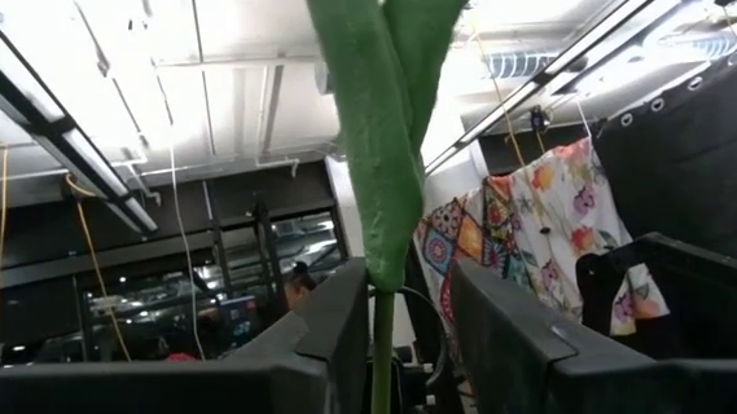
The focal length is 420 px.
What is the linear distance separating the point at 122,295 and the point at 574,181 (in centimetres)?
402.9

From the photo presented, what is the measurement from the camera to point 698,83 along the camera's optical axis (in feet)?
5.746

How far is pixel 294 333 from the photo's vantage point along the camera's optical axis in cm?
6.9

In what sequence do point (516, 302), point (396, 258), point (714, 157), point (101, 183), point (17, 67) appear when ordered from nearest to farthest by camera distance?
point (516, 302) → point (396, 258) → point (17, 67) → point (714, 157) → point (101, 183)

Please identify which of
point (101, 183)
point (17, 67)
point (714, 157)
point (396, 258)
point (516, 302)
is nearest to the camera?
point (516, 302)

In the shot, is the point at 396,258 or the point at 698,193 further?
the point at 698,193

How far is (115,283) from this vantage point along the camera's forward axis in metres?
4.024

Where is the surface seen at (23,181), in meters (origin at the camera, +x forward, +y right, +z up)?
(3.594, -2.974, 0.218)

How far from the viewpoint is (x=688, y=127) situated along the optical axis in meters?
1.823

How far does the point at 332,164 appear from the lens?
5.258 m

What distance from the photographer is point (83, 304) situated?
12.712 ft

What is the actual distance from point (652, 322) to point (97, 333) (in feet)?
14.279

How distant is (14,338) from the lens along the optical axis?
3589 mm

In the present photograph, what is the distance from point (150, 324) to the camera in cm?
401.9

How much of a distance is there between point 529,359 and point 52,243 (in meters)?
4.870

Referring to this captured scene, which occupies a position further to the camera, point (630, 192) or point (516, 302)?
point (630, 192)

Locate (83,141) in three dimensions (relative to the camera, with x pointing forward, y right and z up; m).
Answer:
(2.125, -1.453, 0.334)

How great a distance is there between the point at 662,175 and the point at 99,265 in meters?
4.519

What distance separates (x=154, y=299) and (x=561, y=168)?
3.802 m

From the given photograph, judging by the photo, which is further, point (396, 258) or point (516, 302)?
point (396, 258)

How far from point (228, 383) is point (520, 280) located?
307.9 centimetres

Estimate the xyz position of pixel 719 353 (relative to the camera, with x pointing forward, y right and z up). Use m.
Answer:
(1.895, 1.609, -0.674)

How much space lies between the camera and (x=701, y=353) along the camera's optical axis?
196.9cm
